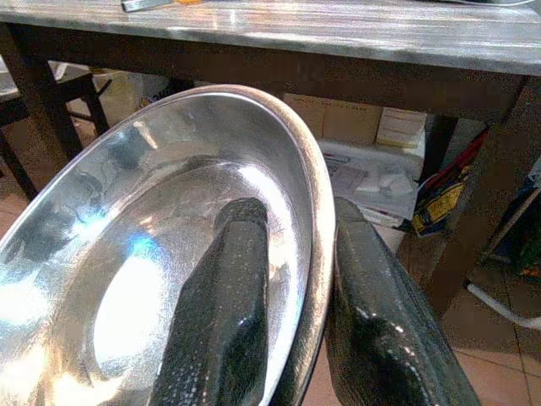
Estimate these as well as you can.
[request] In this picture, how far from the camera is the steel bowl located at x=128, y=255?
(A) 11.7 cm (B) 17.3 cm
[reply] B
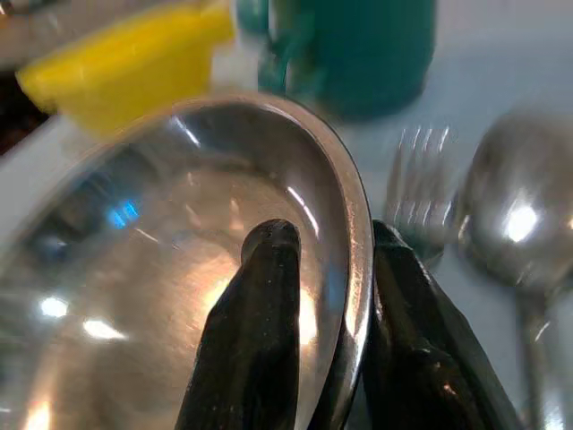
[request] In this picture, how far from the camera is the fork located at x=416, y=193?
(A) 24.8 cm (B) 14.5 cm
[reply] B
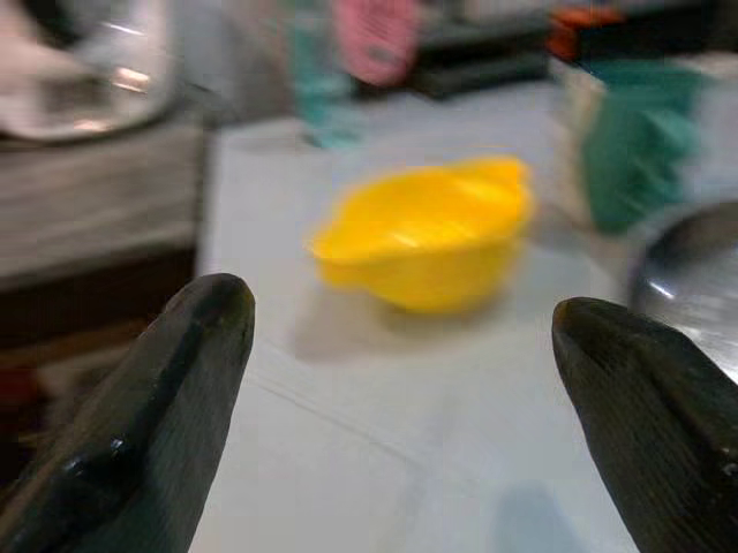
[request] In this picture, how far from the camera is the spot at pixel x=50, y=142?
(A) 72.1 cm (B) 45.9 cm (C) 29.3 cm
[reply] A
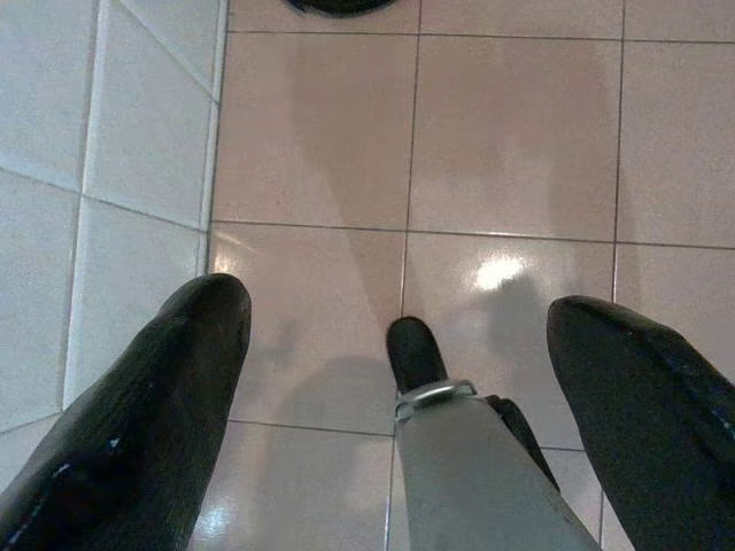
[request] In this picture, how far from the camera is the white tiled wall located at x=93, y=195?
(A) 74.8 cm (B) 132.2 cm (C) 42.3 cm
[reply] C
